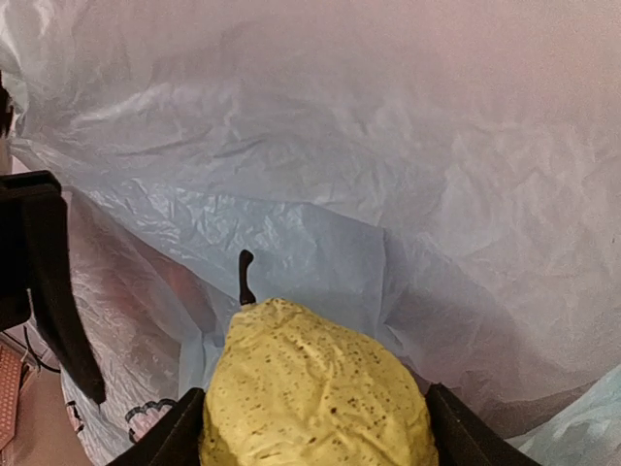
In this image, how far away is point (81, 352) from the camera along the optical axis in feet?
0.265

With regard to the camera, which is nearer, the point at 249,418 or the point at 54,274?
the point at 249,418

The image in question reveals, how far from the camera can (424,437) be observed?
68 mm

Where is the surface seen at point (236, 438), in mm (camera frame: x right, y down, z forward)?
(-18, 47, 63)

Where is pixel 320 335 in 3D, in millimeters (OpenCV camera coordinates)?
(1, 27, 83)

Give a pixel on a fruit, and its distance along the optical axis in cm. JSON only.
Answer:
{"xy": [315, 388], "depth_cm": 6.9}

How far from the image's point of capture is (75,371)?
0.281 ft

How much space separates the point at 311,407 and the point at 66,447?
24.08 inches

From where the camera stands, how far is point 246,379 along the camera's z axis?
0.074 m

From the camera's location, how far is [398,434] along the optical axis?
2.51 inches

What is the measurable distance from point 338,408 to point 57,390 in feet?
2.391

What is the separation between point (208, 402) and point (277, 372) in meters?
0.022

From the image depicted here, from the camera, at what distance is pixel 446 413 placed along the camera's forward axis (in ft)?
0.230

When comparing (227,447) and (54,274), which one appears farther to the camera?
(54,274)

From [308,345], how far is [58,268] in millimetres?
89

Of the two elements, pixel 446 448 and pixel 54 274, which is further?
pixel 54 274

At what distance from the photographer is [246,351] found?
0.267 ft

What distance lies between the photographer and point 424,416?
0.240 feet
